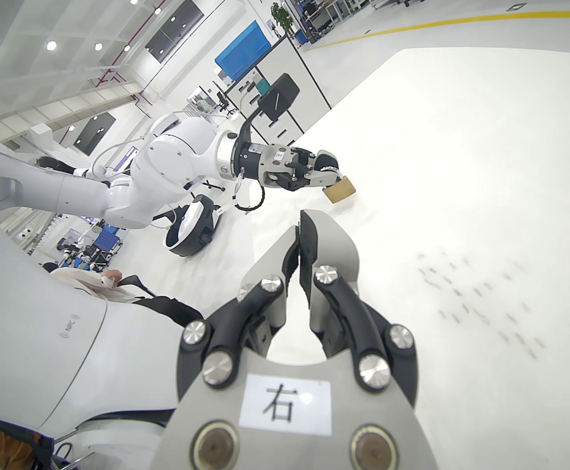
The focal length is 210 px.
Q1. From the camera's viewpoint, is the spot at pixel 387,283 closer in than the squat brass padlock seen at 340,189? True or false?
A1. true

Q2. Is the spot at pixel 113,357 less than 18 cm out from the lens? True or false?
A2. false

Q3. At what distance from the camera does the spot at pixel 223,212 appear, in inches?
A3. 105.7 in

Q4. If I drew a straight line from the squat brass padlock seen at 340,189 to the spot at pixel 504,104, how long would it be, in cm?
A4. 24.6 cm

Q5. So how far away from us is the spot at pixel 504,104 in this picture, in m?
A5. 0.265 m

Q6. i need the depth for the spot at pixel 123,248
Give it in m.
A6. 4.360 m

